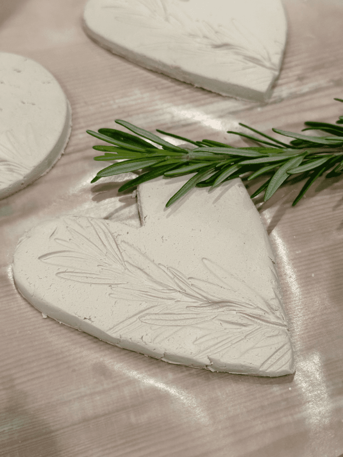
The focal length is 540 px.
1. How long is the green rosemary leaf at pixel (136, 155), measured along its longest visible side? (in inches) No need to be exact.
1 in
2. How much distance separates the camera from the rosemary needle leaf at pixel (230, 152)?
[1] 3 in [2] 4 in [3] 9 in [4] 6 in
[4] 6 in
